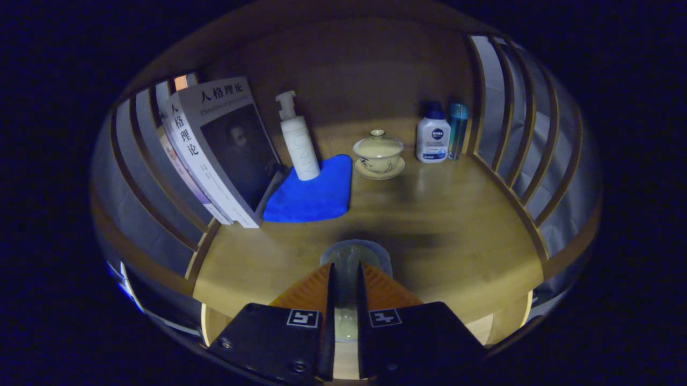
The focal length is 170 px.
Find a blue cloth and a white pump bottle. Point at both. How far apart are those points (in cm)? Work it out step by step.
Blue cloth: at (311, 200), depth: about 24.9 cm
White pump bottle: at (294, 129), depth: about 24.8 cm
Offset in the image plane: about 13.3 cm
Depth offset = 24.9 - 24.8 = 0.1 cm
Straight-line distance = sqrt(offset in the image plane^2 + depth offset^2) = sqrt(13.3^2 + 0.1^2) = 13.3 cm
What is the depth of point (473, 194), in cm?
23.1
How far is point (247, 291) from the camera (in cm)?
16.0
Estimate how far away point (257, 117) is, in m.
0.250
